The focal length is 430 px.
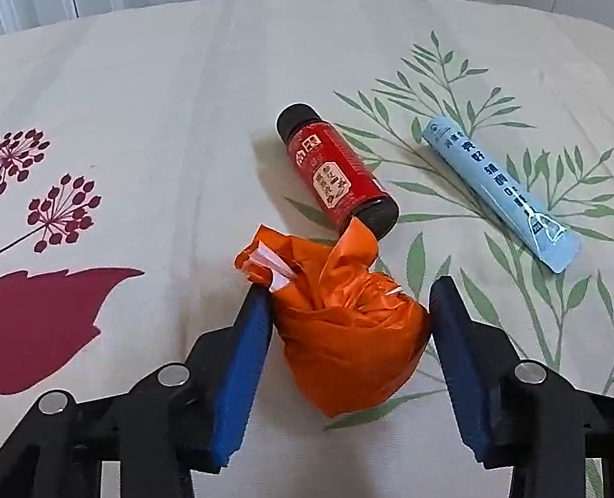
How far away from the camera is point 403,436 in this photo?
118 mm

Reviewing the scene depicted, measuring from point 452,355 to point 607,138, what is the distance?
0.196 metres

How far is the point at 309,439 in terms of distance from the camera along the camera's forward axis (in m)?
0.118

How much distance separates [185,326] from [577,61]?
0.319m

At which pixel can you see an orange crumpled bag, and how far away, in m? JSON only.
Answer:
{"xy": [352, 333], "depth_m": 0.104}

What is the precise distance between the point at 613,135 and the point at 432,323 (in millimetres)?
193

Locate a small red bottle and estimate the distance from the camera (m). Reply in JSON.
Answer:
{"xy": [335, 174], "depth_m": 0.150}

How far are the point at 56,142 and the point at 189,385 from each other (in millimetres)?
181

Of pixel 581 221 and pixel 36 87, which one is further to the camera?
pixel 36 87

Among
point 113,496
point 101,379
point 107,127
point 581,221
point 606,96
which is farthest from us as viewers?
point 606,96

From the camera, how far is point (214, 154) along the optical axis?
0.189 m

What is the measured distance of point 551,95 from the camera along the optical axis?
0.222m

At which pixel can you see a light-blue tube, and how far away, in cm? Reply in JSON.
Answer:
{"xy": [501, 195], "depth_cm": 15.9}

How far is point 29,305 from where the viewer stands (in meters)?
0.141

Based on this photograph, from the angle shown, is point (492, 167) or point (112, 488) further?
point (492, 167)

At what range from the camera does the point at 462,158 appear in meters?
0.169

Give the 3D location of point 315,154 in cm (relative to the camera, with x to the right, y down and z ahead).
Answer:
(0.3, -3.6, 15.9)

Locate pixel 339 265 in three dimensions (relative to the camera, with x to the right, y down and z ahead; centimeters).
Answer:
(0.9, 0.4, 11.5)

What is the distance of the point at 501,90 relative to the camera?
0.222 meters

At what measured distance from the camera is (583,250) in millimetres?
155
